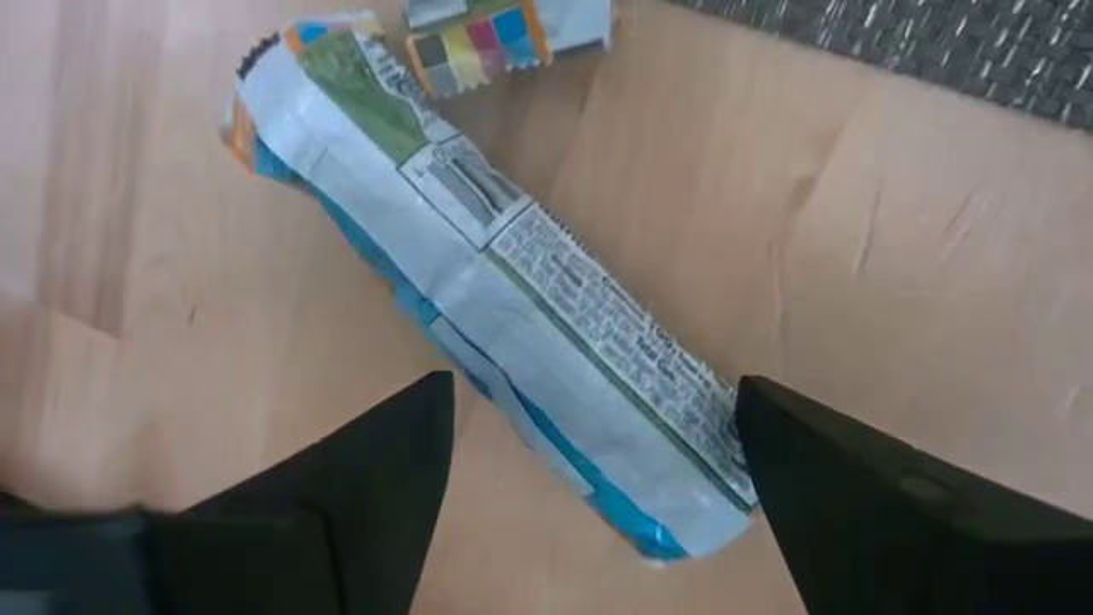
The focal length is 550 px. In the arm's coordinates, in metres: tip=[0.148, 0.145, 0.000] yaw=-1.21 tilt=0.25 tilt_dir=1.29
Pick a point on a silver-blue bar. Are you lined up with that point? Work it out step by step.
Silver-blue bar: at (496, 292)
Spot straight below the gripper: (598, 396)
Offset right in the image ≈ -0.016 m
Offset up in the image ≈ 0.022 m
Image right, in the arm's axes = (cos(yaw), sin(yaw)) = (cos(-1.21), sin(-1.21)) = (0.353, -0.936)
Image up, in the arm's axes = (-sin(yaw), cos(yaw)) = (0.936, 0.353)
Move = offset right × image right + offset up × image up = -0.016 × (0.353, -0.936) + 0.022 × (0.936, 0.353) = (0.015, 0.023) m
Target = tip + move = (0.148, 0.145) + (0.015, 0.023) = (0.163, 0.168) m
Length of the move = √(0.015² + 0.023²) = 0.027 m
Lined up (within 0.02 m)? 0.027 ≥ 0.02, so no
